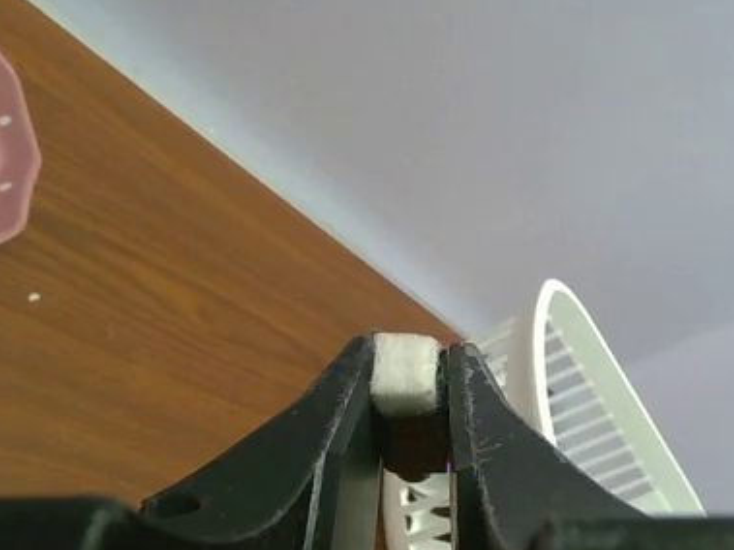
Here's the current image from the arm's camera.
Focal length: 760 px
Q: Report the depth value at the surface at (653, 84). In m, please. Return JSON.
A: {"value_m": 0.621}
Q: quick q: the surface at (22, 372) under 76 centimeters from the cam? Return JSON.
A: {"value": true}
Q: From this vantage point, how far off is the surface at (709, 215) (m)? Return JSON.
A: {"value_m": 0.767}
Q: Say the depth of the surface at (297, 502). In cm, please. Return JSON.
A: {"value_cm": 7.8}
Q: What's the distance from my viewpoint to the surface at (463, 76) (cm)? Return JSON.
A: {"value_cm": 60.5}
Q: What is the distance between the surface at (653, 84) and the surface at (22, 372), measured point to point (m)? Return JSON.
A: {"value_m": 0.518}
